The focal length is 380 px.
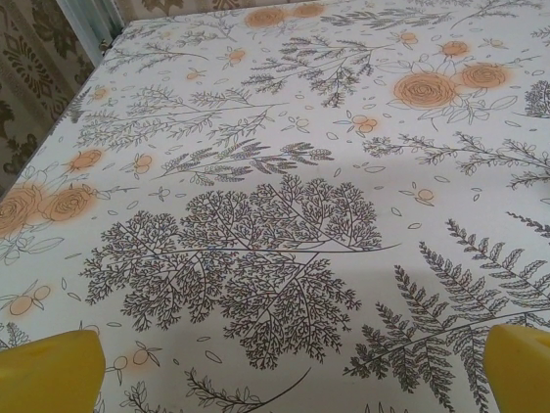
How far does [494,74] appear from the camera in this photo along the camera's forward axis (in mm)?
252

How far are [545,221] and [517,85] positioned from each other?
0.363 feet

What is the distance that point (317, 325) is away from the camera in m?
0.17

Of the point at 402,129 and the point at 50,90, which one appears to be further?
the point at 50,90

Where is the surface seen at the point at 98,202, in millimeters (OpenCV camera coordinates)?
(-109, -3, 238)

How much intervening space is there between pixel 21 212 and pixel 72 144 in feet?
0.21

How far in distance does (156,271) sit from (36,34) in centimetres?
32.2

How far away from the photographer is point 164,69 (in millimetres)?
328

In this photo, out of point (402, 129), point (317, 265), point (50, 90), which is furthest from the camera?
point (50, 90)

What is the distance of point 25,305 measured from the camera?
0.20 meters

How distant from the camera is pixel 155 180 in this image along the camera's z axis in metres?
0.24

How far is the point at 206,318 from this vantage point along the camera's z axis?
176mm

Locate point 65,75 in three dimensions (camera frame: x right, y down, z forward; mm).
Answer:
(-226, -140, 412)

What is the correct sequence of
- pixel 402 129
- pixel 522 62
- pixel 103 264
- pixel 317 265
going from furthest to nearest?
pixel 522 62
pixel 402 129
pixel 103 264
pixel 317 265

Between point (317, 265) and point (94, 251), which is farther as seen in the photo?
point (94, 251)

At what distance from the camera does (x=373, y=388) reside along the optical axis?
0.477 ft

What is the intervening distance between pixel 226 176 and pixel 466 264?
0.14 m

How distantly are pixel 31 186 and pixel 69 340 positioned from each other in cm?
21.6

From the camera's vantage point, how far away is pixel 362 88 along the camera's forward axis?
266mm

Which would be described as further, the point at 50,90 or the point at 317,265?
the point at 50,90

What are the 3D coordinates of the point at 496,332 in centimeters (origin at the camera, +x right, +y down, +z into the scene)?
(5.3, 3.0, 8.8)

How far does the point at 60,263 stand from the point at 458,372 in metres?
0.20

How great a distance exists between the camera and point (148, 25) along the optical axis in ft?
1.29
